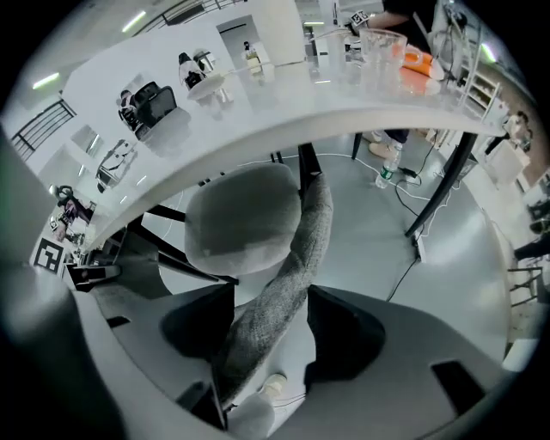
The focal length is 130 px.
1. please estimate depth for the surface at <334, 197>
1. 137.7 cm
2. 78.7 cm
2.
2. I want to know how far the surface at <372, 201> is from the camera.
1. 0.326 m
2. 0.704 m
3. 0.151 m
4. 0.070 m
2.
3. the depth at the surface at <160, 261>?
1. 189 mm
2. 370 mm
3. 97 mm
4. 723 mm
2.
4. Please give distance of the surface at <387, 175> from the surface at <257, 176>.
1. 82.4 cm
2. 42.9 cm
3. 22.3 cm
1.
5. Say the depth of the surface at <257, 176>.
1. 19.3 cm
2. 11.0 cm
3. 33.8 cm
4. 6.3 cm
3.
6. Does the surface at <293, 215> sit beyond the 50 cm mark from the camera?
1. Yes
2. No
2.
